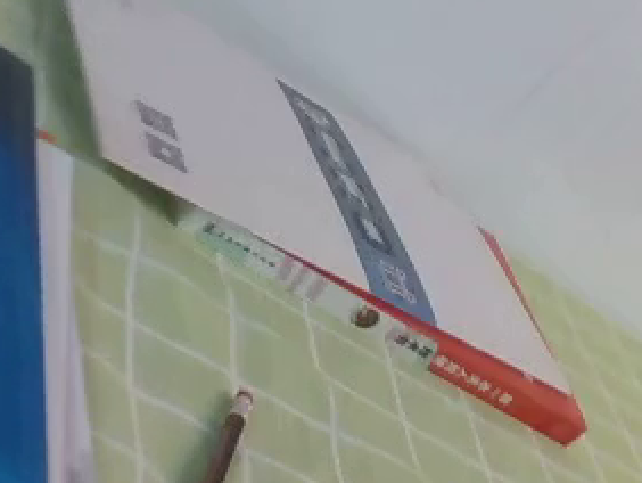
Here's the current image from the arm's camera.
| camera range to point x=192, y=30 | 28 inches |
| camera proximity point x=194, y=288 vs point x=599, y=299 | point x=194, y=288 |
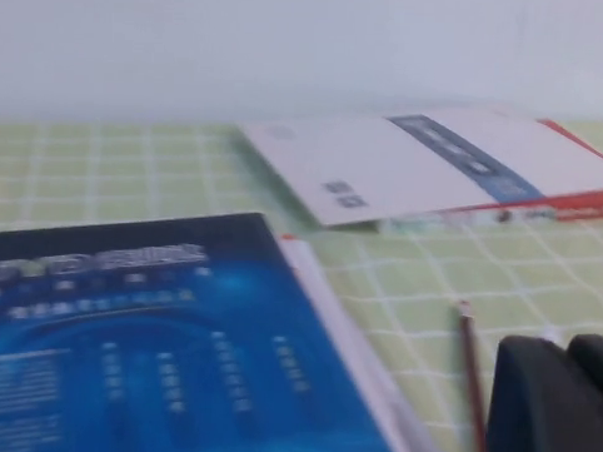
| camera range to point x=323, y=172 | 24 inches |
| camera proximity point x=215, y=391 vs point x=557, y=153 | point x=215, y=391 |
